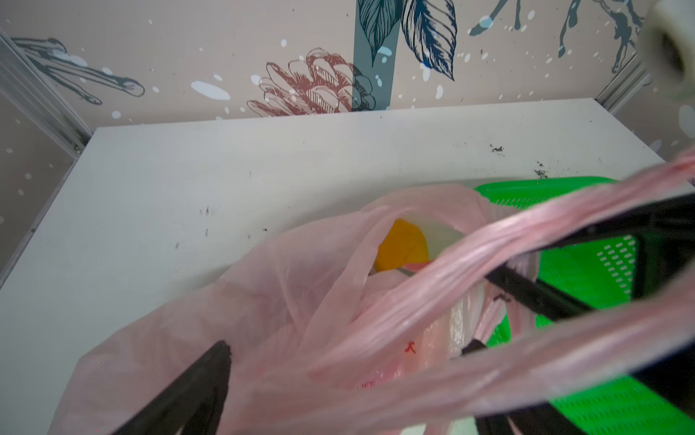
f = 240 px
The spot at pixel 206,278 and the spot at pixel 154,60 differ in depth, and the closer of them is the spot at pixel 206,278.
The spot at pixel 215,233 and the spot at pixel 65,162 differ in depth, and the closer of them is the spot at pixel 215,233.
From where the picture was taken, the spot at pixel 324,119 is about 519 mm away.
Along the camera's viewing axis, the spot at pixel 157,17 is 379 mm out.
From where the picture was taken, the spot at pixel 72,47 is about 388 mm away.
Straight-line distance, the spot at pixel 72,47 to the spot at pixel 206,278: 419 mm.
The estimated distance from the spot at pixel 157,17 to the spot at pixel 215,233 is 330 mm.
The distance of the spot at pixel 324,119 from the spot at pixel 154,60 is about 309 mm.
